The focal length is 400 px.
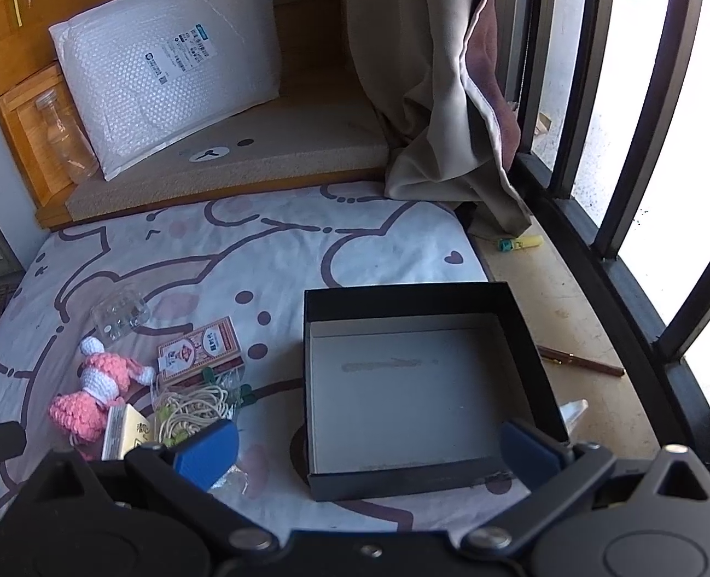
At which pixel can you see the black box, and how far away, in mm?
(408,385), 372 mm

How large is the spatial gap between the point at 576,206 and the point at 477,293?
0.772 ft

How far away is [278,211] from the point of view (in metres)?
0.584

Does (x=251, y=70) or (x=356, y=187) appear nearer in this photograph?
(x=356, y=187)

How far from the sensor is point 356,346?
405mm

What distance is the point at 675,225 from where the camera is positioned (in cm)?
31.0

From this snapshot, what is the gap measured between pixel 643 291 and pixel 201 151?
66.4 cm

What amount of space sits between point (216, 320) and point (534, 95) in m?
0.533

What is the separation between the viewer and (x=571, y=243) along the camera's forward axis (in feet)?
1.486

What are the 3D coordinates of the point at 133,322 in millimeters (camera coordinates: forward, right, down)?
(432, -263, 36)

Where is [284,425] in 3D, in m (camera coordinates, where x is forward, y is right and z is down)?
(0.347, -0.064, 0.122)

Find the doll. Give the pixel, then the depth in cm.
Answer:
(97, 385), 33.2 cm

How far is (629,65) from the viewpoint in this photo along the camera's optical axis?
0.316 metres

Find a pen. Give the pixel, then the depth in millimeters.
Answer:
(581, 361), 437 millimeters

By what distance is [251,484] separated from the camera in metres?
0.307

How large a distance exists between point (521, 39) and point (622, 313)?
55.0cm

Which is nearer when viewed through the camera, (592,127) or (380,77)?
(592,127)

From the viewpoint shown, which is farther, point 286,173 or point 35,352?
point 286,173

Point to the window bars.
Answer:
[655, 122]

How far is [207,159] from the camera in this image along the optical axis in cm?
59.0

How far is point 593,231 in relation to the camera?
44.8 centimetres
